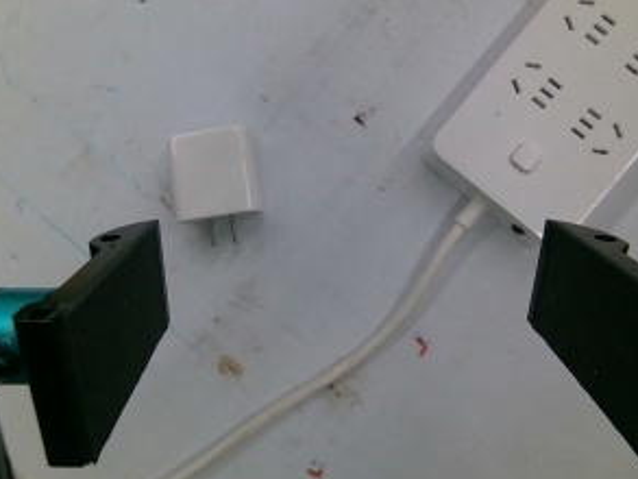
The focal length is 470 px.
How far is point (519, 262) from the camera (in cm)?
26.7
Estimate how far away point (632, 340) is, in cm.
7.8
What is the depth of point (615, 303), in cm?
8.2
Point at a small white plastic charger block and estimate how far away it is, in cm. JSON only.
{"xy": [212, 153], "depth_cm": 25.9}
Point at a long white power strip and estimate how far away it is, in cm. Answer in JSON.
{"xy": [556, 125], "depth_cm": 24.1}
